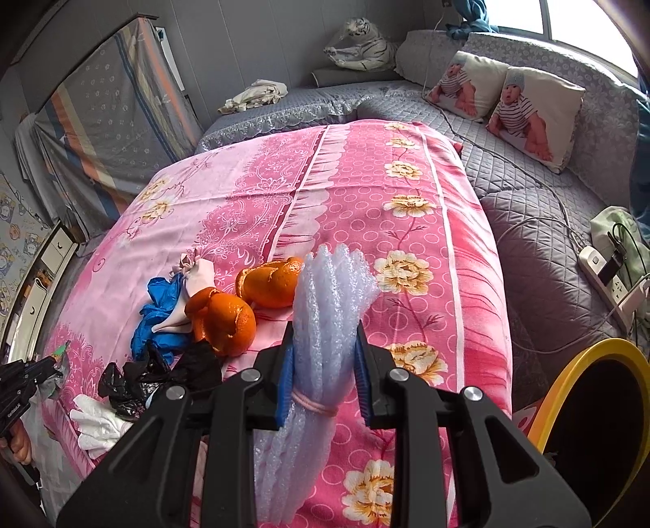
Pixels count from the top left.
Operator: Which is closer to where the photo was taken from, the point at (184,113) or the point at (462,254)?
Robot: The point at (462,254)
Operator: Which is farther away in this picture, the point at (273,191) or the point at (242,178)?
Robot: The point at (242,178)
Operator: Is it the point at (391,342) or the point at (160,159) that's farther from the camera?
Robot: The point at (160,159)
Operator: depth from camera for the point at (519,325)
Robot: 38.3 cm
